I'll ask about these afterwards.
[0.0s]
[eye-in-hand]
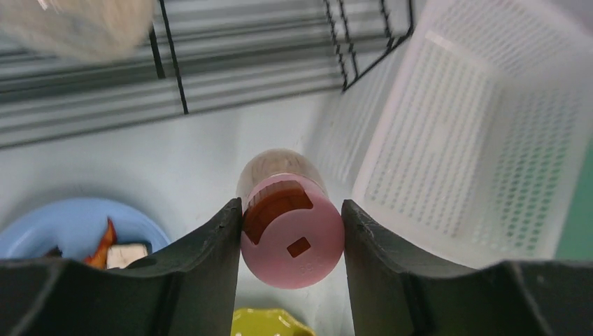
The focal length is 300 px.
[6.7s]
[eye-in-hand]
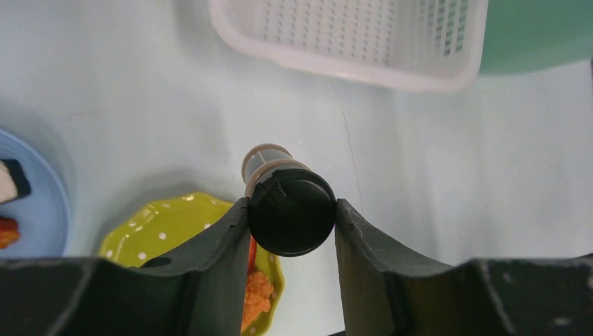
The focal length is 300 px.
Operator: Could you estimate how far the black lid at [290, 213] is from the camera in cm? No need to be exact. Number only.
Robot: 14
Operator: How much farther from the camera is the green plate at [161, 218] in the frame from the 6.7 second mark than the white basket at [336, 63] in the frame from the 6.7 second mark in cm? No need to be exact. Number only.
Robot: 6
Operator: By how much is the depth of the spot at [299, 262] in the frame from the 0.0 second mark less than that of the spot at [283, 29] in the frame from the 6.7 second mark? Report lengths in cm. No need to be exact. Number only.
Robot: 23
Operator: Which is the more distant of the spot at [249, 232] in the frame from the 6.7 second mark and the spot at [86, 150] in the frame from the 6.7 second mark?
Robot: spot at [86, 150] in the frame from the 6.7 second mark
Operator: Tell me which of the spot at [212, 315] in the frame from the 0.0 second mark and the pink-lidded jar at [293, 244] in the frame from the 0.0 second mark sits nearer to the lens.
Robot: spot at [212, 315] in the frame from the 0.0 second mark
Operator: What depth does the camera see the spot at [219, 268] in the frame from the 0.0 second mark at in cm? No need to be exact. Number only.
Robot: 9
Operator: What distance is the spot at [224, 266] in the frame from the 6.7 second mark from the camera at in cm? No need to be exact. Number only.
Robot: 9
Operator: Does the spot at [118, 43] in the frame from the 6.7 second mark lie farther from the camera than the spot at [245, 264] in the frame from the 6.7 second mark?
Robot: Yep
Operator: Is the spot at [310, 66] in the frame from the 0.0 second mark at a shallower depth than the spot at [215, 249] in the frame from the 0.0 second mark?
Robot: Nope
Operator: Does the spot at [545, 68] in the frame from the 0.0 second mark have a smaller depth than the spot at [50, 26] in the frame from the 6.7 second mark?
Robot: Nope
